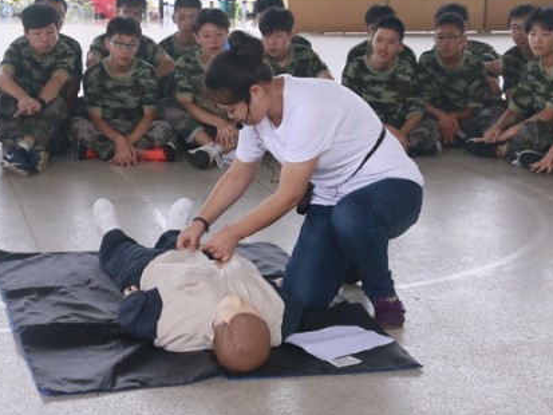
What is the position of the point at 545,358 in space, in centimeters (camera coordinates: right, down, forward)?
(87, 49, 372)

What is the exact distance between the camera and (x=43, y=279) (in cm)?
432

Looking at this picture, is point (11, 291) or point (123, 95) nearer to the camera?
point (11, 291)

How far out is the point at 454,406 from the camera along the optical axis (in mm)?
3337

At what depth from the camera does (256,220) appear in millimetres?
3651

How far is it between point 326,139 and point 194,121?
9.88 ft

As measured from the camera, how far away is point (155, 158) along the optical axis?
21.5ft

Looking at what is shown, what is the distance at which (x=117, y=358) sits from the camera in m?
3.56

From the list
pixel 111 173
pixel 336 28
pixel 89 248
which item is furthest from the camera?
pixel 336 28

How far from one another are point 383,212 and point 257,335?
2.44 ft

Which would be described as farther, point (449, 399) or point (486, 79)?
point (486, 79)

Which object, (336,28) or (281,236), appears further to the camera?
(336,28)

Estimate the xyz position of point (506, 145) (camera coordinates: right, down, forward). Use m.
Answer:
(1.36, -0.37, 6.74)

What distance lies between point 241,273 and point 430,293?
0.99 metres

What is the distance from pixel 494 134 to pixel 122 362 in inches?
151

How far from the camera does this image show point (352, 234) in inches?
153

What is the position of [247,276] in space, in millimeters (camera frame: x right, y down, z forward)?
(-95, 223, 3661)

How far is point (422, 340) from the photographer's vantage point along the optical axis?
386 centimetres

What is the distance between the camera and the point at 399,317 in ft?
13.0

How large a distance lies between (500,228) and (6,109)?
294cm

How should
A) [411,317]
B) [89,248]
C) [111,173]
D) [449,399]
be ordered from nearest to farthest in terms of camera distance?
1. [449,399]
2. [411,317]
3. [89,248]
4. [111,173]

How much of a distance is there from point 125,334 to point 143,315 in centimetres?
15

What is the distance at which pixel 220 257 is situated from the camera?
3.58m
